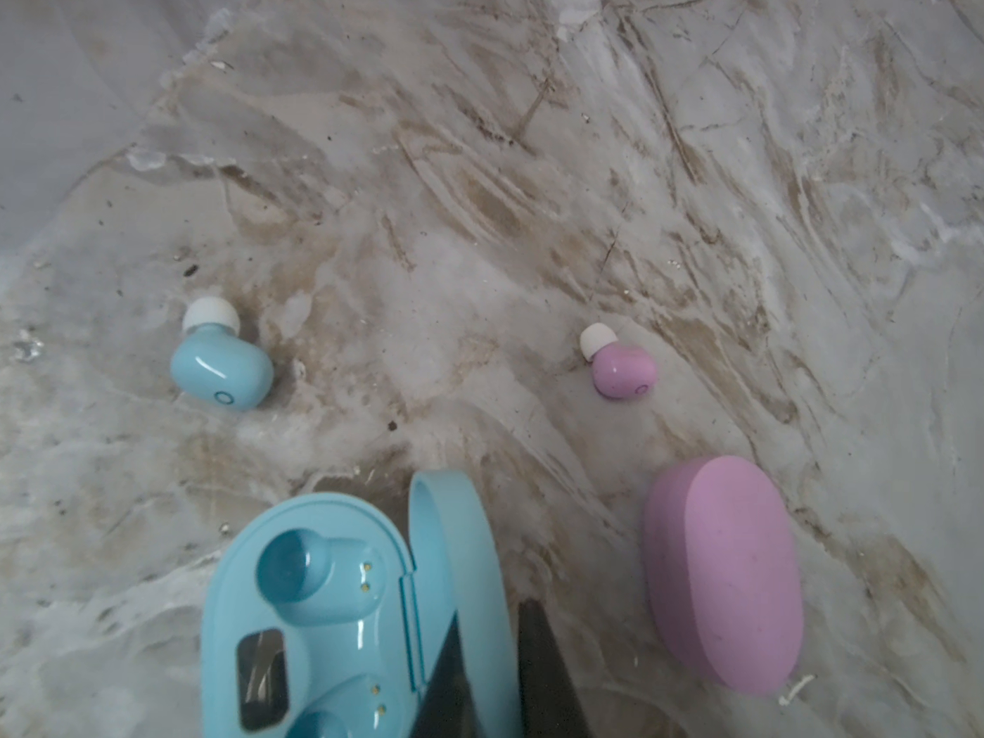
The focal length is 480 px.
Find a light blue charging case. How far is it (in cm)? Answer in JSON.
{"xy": [320, 575], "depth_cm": 9.8}
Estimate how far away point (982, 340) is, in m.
0.253
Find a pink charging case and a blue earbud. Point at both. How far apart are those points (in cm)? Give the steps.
Pink charging case: pixel (718, 548), depth ≈ 13.2 cm
Blue earbud: pixel (221, 369), depth ≈ 10.8 cm
Gap in the image plane ≈ 13.3 cm
Depth gap = 13.2 − 10.8 = 2.4 cm
Straight-line distance = √(gap in the image plane² + depth gap²) = √(13.3² + 2.4²) = 13.5 cm
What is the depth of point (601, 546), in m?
0.146
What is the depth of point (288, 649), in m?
0.090
